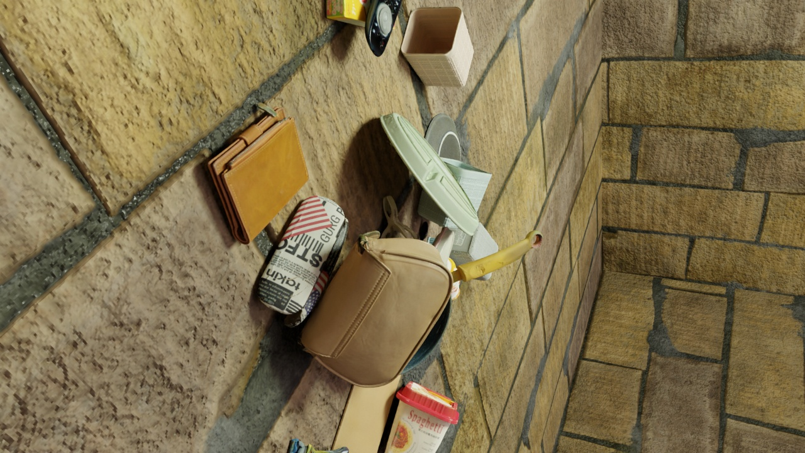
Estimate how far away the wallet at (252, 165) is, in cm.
64.4
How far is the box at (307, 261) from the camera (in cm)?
73.6
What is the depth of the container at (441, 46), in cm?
96.6
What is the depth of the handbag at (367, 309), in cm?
74.4
